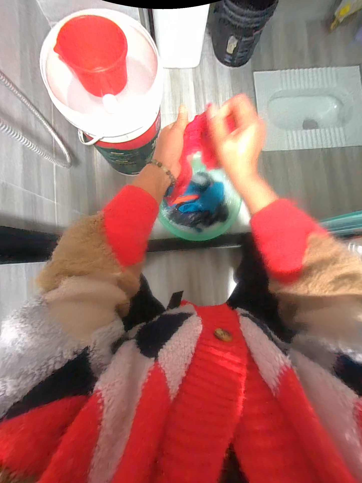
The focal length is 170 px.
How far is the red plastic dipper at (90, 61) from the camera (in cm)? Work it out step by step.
Edges: (95, 15), (96, 96)
Physical size ≈ 22.2 cm
Size in the image = √((96 - 95)² + (96 - 15)²) = 81 px
Depth = focal length × physical size / size in the image = 170 × 22.2 / 81 = 46.6 cm
